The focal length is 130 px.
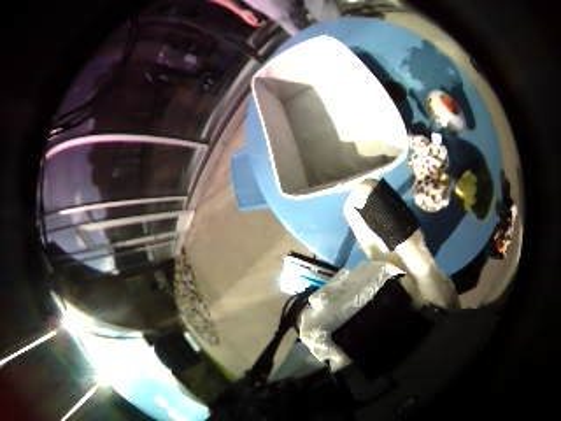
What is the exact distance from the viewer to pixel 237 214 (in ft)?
5.615

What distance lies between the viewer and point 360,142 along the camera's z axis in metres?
0.279

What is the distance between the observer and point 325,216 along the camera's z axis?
1.199 feet

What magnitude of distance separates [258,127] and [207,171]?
1.768 metres

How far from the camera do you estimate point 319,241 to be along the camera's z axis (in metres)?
0.382

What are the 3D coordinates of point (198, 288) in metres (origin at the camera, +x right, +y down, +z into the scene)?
(-2.347, 2.382, 3.135)

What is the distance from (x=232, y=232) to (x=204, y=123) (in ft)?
5.347

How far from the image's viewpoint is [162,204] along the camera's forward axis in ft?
6.287

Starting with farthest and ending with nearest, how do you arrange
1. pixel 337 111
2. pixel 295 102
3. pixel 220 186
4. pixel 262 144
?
pixel 220 186
pixel 262 144
pixel 295 102
pixel 337 111

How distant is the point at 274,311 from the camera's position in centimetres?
157.2

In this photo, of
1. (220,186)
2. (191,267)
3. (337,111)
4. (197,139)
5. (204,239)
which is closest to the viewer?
(337,111)

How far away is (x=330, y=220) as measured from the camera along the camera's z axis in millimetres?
359

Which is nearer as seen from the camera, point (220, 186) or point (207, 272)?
point (220, 186)

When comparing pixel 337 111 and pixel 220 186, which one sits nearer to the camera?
pixel 337 111

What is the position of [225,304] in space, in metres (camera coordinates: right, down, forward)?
(-1.163, 2.101, 2.348)

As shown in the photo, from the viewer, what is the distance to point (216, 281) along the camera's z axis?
236.1 centimetres

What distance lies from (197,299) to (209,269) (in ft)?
6.996

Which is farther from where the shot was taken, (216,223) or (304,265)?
(216,223)

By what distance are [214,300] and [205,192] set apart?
2.636m

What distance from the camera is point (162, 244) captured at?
2694mm

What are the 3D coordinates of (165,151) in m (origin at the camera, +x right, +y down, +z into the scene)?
(-1.514, -0.747, 1.338)

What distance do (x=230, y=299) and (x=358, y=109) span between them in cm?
300.8

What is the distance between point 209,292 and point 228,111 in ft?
12.151
